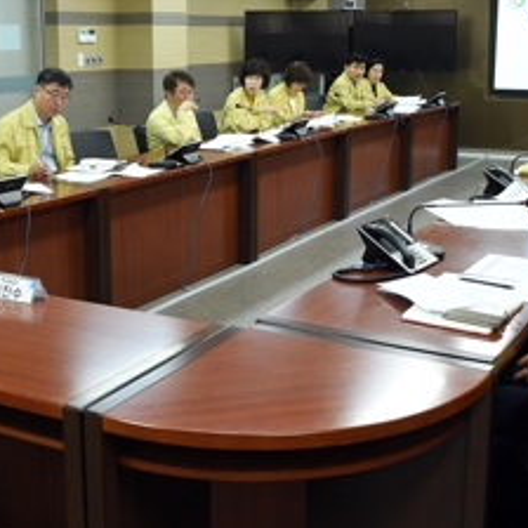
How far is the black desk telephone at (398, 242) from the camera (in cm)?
269.7
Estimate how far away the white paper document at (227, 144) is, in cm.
569.9
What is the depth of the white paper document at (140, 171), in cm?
465.2
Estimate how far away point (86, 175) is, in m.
4.590
